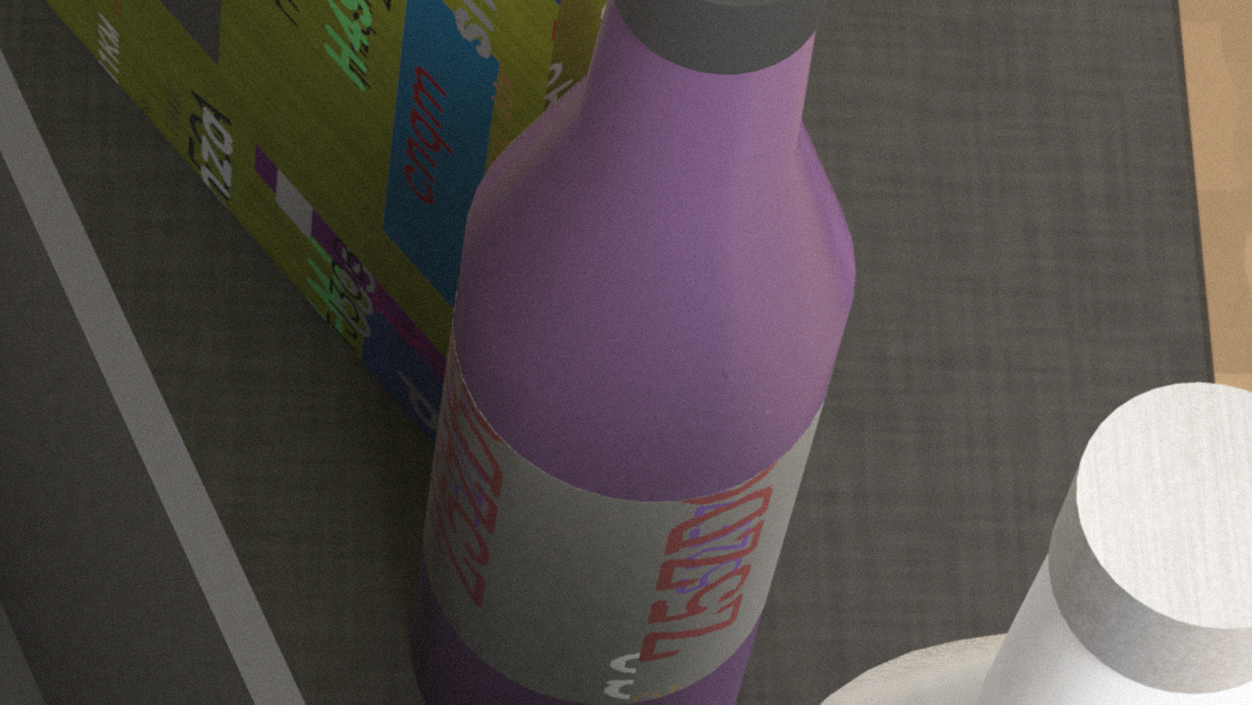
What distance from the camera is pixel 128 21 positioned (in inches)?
32.94

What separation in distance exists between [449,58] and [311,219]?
96 millimetres

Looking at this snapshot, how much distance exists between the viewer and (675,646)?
749mm

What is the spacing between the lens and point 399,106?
29.72 inches

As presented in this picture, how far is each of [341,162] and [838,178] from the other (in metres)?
0.118

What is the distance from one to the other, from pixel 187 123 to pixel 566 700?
145 mm

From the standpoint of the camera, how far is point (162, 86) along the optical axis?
84.1 centimetres

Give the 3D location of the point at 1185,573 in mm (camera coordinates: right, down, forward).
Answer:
(60, 24, 492)

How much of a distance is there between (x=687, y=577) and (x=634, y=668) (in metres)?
0.033

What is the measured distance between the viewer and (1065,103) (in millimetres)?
880

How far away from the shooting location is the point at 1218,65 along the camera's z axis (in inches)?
67.73

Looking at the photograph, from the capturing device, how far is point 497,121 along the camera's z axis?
72.6 centimetres

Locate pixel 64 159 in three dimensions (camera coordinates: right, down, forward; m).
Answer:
(-0.105, -0.036, 0.851)

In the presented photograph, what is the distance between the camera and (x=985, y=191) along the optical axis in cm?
86.8

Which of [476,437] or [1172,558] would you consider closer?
[1172,558]

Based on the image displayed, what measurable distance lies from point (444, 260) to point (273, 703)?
0.566ft

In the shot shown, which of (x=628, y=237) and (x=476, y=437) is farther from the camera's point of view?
(x=476, y=437)

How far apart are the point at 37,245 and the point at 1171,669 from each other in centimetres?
21.6

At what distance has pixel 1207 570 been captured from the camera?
492 millimetres

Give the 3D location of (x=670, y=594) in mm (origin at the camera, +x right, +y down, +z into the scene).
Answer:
(7, 39, 730)

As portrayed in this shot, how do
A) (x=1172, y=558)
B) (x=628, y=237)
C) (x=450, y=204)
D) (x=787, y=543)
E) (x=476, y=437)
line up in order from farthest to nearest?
(x=787, y=543)
(x=450, y=204)
(x=476, y=437)
(x=628, y=237)
(x=1172, y=558)

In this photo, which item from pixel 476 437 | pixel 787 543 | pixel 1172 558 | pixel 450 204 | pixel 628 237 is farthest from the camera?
pixel 787 543

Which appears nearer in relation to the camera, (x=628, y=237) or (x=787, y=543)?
(x=628, y=237)
